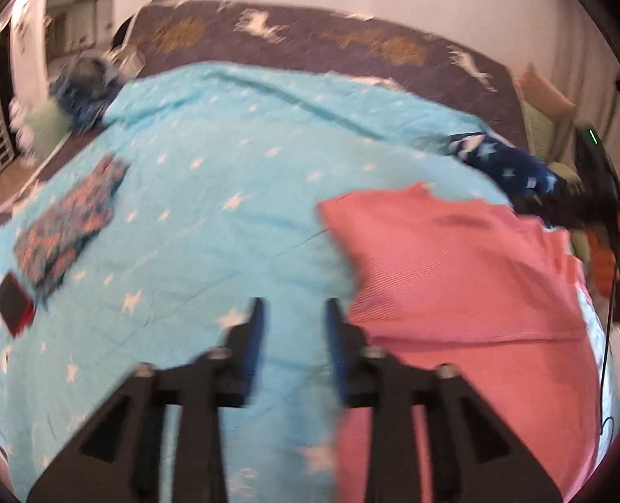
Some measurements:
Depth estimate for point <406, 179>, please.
33.5 cm
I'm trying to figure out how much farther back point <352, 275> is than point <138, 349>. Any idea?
5.9 cm
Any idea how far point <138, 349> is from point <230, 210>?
16.6 cm
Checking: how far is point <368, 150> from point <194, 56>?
89.2 cm
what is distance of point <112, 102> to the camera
56.4 cm
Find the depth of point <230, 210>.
25.2 cm
